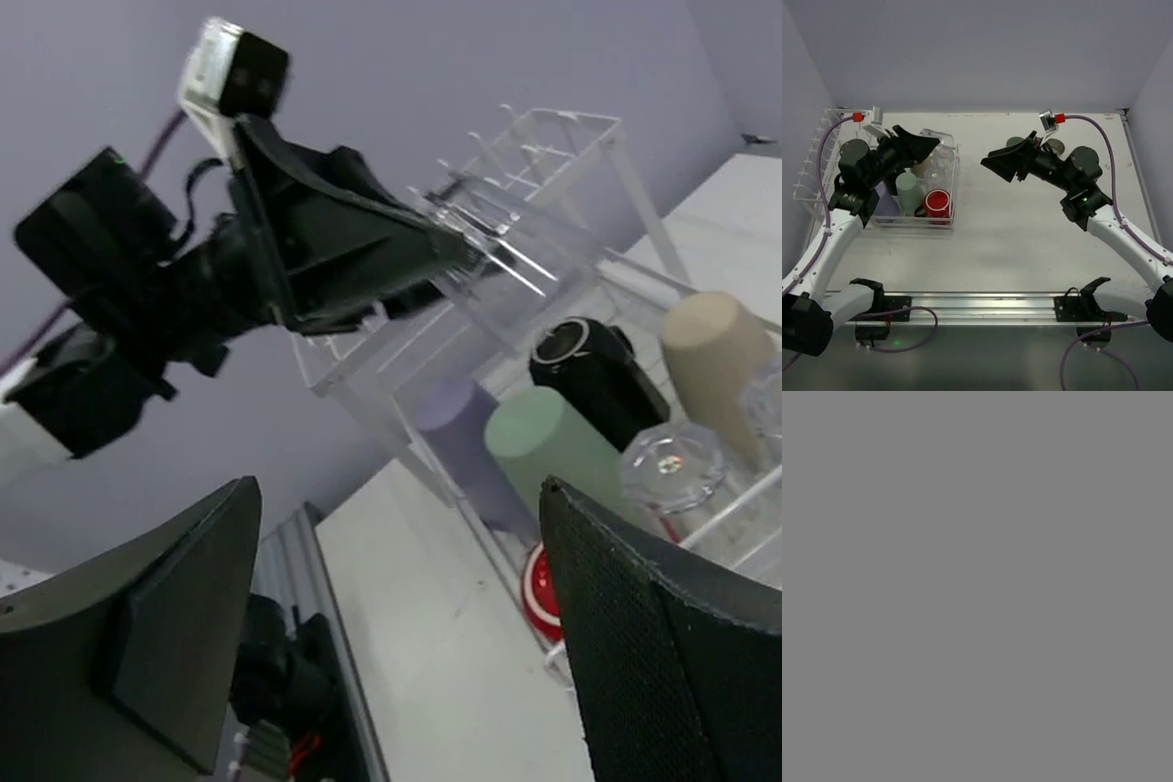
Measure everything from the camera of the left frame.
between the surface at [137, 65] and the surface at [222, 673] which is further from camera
the surface at [137, 65]
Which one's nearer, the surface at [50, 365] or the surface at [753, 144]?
The surface at [50, 365] is closest.
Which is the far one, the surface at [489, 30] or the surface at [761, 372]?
That would be the surface at [489, 30].
